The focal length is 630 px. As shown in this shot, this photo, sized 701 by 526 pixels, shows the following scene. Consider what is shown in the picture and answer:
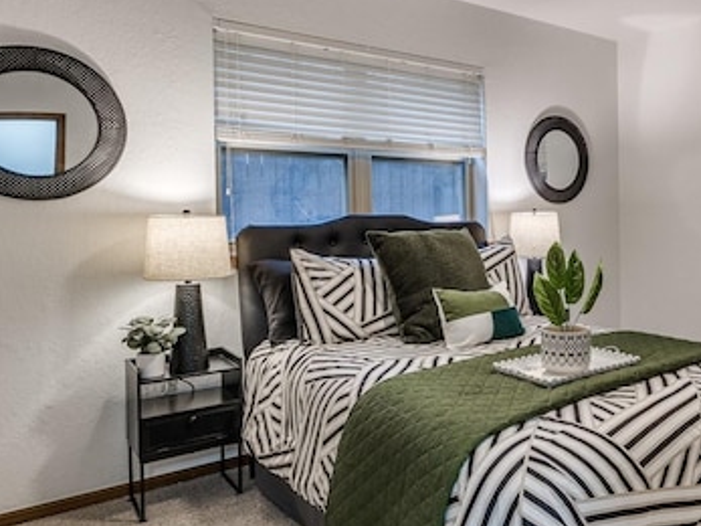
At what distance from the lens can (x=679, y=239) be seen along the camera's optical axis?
13.5 feet

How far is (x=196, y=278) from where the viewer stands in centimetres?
274

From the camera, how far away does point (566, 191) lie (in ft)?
13.9

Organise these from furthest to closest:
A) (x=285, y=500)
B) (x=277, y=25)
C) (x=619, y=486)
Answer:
1. (x=277, y=25)
2. (x=285, y=500)
3. (x=619, y=486)

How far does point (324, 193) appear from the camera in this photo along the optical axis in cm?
351

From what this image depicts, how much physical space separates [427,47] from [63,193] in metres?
2.07

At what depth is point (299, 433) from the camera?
231 centimetres

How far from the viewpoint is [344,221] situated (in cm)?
328

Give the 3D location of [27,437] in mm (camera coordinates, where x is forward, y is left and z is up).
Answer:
(2832, 1270, -694)

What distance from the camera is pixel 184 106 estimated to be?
3.06 metres

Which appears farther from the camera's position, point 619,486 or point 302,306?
point 302,306

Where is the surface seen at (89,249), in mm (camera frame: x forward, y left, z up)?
(2894, 1078, 66)

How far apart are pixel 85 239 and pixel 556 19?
314 centimetres

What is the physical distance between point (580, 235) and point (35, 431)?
11.1 feet

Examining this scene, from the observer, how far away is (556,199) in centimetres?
418

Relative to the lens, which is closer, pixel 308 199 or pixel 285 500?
pixel 285 500

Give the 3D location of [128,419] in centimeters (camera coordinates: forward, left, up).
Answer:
(295, 93, -67)

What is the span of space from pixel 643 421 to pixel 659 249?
10.2 feet

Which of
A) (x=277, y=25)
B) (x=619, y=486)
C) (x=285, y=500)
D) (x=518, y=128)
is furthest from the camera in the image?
(x=518, y=128)

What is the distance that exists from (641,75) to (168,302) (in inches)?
140

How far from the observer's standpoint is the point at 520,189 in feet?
13.2

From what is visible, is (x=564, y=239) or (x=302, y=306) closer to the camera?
(x=302, y=306)

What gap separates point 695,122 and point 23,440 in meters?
4.18
